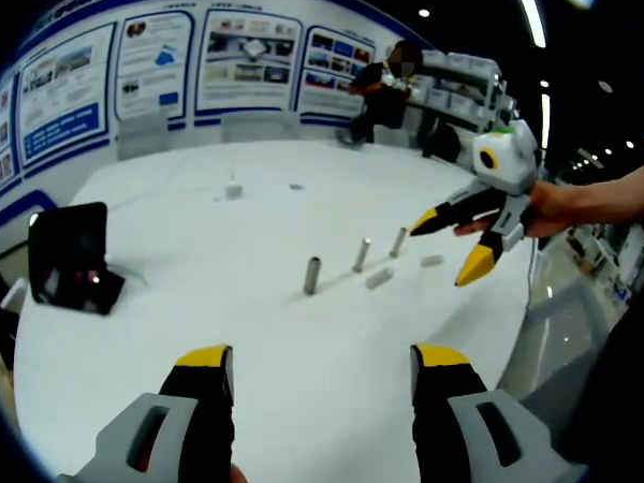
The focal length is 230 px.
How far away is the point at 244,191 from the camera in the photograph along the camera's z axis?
20.51 inches

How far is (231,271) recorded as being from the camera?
1.013 feet

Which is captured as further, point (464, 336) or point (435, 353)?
point (464, 336)

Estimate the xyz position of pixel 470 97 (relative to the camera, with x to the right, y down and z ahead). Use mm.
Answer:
(2341, -2255, 2464)

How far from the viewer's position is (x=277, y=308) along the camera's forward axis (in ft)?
0.892

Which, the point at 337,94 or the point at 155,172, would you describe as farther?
the point at 337,94

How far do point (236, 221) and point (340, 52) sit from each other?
8.328ft

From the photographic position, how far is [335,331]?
10.20 inches

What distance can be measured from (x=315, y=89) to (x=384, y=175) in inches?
73.07

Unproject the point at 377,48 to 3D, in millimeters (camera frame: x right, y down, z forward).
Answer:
(701, -2397, 2021)

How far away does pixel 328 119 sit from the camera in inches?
93.07

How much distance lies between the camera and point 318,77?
196.7cm

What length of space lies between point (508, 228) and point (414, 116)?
12.531 feet

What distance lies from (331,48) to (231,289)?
2.614 m

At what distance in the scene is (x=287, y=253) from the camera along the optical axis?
362 millimetres

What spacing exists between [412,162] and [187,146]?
1866mm

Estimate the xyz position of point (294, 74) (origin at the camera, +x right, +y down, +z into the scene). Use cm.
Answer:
(-26.5, -166.1, 181.6)

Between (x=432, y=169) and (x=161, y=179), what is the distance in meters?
1.299

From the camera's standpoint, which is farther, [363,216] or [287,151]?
[287,151]

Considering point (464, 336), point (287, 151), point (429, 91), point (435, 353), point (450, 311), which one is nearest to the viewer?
point (435, 353)

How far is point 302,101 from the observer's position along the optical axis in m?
2.055

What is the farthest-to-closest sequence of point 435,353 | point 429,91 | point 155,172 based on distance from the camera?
point 429,91, point 155,172, point 435,353

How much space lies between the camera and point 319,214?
19.08 inches
